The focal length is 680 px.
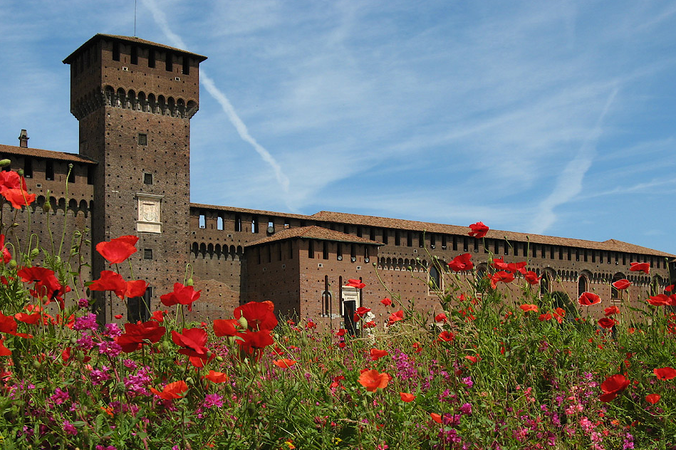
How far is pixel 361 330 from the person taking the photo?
397 cm

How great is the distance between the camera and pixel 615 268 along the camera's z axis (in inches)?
1422

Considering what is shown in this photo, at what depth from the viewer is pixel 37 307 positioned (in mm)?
2821

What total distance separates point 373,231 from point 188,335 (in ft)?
86.3

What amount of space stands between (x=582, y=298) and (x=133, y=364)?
106 inches

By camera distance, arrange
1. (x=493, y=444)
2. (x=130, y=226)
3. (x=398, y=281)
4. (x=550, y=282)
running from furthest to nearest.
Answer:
(x=398, y=281) → (x=130, y=226) → (x=550, y=282) → (x=493, y=444)

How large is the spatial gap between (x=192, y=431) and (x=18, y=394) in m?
0.65

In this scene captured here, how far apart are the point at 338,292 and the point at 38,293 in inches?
864

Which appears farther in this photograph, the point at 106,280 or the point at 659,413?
the point at 659,413

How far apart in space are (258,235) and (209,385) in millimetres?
24137

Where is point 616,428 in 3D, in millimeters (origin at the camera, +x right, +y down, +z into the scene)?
(1450, 1063, 3516)

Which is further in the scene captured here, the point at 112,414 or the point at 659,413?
the point at 659,413

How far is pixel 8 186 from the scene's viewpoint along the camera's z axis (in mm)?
3132

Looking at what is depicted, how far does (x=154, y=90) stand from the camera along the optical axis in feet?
77.7

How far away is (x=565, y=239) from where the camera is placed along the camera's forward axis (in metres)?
34.9

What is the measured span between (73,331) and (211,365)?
661 millimetres

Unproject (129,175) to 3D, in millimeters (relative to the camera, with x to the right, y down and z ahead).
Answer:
(-7044, -1669, 22787)

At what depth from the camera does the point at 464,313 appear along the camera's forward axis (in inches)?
149

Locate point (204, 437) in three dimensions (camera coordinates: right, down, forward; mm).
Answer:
(-479, 765, 2424)

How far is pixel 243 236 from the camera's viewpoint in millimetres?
26098

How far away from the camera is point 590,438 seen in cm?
319

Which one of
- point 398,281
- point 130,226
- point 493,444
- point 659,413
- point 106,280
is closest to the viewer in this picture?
point 106,280
